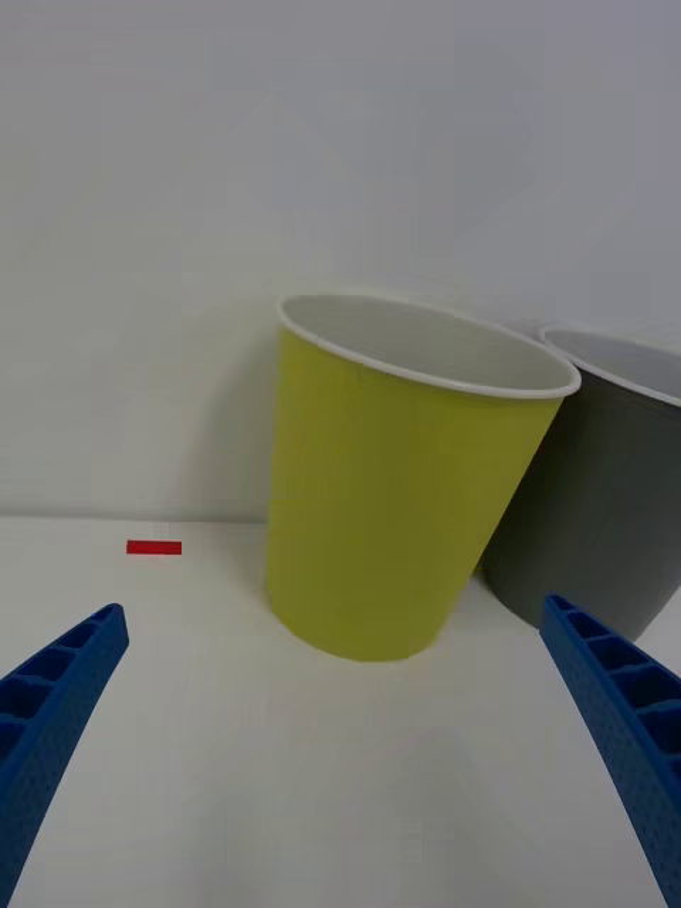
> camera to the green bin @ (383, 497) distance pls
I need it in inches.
around 13.5 inches
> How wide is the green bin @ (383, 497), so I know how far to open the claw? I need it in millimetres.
around 169 millimetres
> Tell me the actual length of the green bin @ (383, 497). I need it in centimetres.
around 27.5 centimetres
